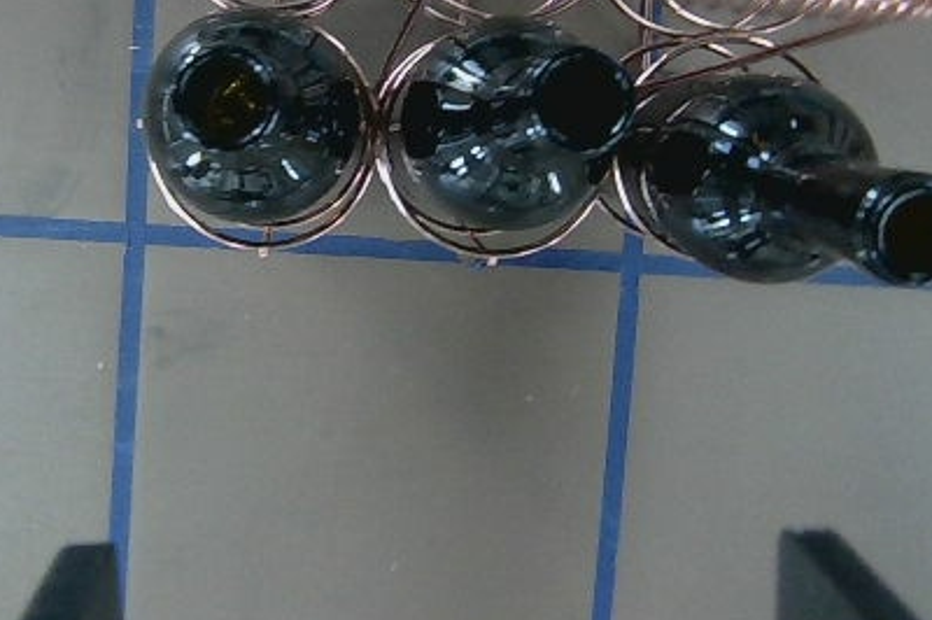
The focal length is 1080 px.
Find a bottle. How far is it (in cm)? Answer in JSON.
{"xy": [753, 171], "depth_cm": 34.1}
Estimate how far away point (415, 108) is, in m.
0.35
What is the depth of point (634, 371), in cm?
52.3
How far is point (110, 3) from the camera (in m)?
0.50
